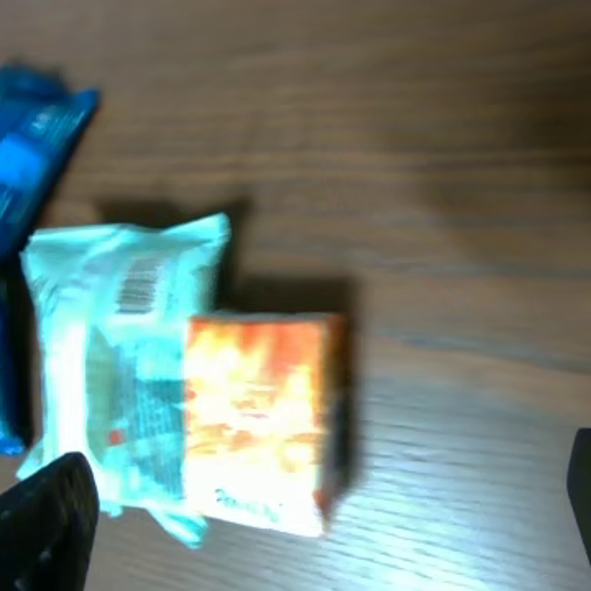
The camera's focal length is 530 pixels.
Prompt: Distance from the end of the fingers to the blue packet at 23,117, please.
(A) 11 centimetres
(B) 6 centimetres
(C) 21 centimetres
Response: C

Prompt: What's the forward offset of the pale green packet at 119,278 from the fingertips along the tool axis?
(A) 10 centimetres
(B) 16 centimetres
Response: A

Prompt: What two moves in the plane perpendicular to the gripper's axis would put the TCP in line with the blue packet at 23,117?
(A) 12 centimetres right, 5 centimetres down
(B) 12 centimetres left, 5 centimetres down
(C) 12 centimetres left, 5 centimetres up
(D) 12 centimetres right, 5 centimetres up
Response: C

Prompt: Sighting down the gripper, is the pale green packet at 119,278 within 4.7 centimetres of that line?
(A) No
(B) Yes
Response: A

